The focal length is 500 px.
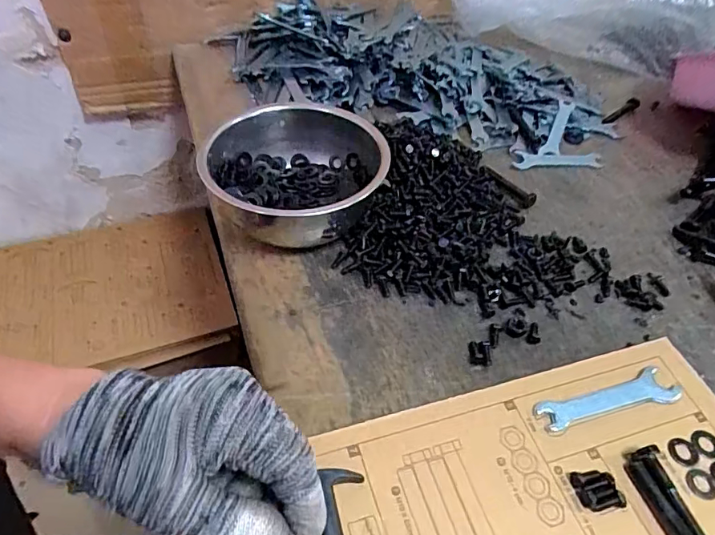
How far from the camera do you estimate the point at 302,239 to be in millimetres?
456

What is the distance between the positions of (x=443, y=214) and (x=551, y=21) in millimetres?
507

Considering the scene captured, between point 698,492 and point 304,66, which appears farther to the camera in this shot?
point 304,66

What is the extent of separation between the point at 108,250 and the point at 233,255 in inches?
21.42

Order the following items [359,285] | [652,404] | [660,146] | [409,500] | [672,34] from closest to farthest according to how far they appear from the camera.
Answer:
[409,500] < [652,404] < [359,285] < [660,146] < [672,34]

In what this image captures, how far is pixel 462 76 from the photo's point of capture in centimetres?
68.8

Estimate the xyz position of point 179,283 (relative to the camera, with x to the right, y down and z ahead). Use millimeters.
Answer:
(-308, 28, 861)

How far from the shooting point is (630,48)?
32.00 inches

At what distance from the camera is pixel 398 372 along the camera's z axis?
1.287 feet

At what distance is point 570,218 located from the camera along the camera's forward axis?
0.547m

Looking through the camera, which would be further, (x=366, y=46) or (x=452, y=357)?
(x=366, y=46)

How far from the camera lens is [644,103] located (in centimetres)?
73.1

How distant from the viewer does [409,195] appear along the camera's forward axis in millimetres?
505

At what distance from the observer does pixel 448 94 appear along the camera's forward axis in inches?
26.60

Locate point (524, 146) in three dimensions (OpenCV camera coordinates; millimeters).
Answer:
(209, -152, 625)

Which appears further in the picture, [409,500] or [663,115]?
[663,115]

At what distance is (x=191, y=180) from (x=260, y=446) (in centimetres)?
78.9

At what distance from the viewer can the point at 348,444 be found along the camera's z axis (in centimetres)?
32.5

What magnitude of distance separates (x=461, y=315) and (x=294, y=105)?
0.282m

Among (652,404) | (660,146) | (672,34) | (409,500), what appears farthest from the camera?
(672,34)

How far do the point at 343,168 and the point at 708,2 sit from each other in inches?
22.72

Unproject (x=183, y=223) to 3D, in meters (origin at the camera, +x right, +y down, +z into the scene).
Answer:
(-0.321, -0.081, 0.922)

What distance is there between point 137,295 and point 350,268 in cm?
51.5
